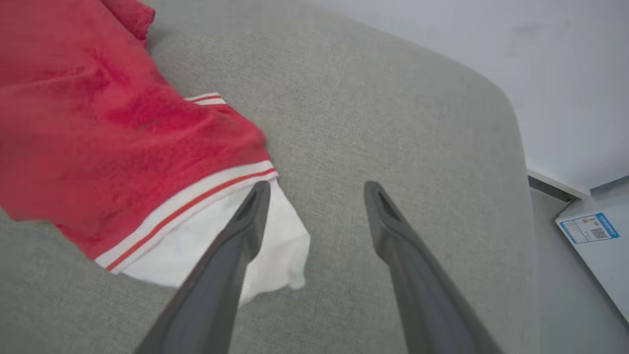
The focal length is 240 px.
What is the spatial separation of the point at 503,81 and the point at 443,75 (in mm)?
290

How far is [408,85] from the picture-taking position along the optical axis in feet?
1.00

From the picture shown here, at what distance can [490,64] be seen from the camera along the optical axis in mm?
486

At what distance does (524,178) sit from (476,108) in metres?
0.11

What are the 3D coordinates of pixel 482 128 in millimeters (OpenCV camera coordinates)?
(217, -59, 302)

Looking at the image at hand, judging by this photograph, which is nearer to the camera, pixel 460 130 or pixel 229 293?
pixel 229 293

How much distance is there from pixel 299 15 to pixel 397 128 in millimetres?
211

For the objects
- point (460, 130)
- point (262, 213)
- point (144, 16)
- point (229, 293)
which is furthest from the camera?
point (460, 130)

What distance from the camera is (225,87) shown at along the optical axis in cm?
23.9

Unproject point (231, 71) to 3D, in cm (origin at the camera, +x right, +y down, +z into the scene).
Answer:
(-8.5, -10.8, 24.9)

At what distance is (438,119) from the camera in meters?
0.29

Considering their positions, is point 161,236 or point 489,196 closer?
point 161,236

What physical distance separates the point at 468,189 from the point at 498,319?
12.1cm

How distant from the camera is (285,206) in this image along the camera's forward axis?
0.20 m

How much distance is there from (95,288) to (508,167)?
416 millimetres

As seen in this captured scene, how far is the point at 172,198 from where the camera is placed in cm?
15.9

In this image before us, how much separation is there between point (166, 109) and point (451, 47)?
0.55 m

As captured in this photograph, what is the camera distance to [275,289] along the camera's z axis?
17.9 centimetres

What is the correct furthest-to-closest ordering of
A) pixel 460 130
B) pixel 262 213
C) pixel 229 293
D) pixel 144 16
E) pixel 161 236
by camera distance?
pixel 460 130 → pixel 144 16 → pixel 161 236 → pixel 262 213 → pixel 229 293

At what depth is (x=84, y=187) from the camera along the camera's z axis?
0.15 m

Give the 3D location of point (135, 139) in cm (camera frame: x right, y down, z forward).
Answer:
(-12.0, -2.4, 16.0)

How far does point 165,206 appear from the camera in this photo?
0.16 meters

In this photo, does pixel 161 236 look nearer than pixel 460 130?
Yes
